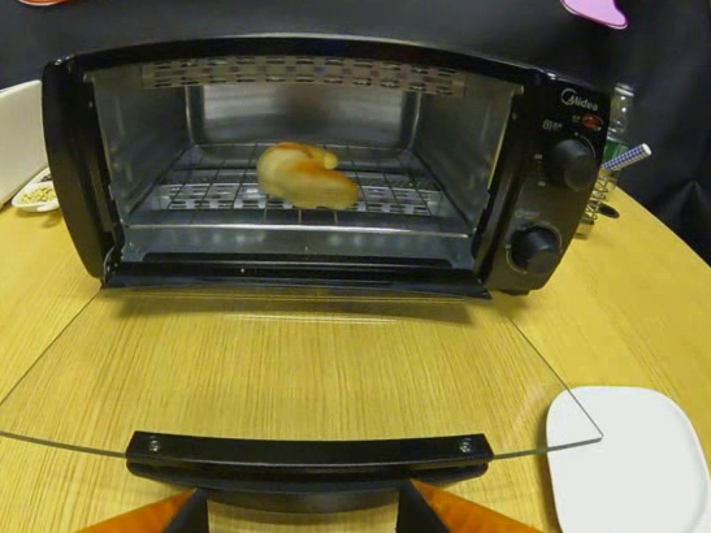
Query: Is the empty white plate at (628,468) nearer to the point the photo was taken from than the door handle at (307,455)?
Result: no
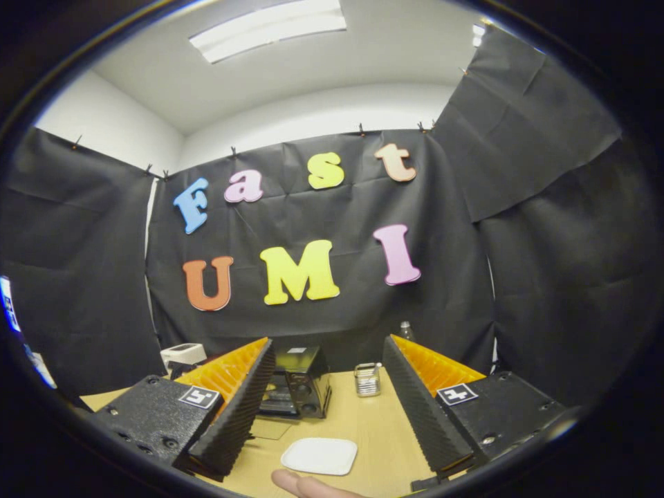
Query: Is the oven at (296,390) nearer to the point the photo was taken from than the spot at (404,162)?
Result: yes
